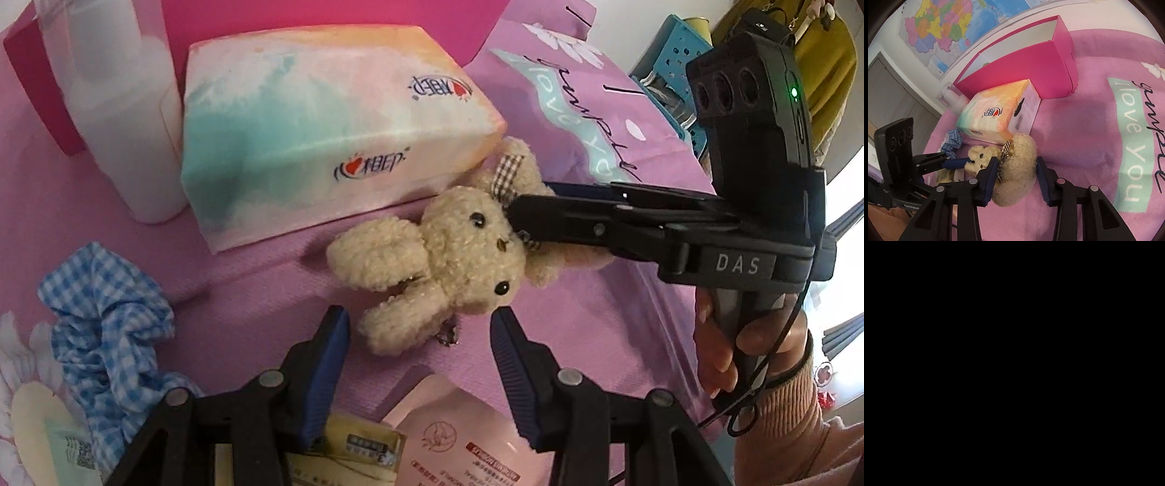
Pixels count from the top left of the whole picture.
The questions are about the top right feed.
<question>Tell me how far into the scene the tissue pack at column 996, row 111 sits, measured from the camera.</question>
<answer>about 132 mm</answer>
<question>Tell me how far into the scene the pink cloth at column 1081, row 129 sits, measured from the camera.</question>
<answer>about 120 mm</answer>
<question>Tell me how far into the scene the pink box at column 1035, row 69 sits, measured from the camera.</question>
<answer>about 129 mm</answer>
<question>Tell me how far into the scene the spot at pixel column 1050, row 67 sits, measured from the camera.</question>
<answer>about 118 mm</answer>
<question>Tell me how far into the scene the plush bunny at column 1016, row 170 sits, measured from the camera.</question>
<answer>about 103 mm</answer>
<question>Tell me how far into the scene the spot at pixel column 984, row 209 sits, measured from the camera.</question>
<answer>about 126 mm</answer>
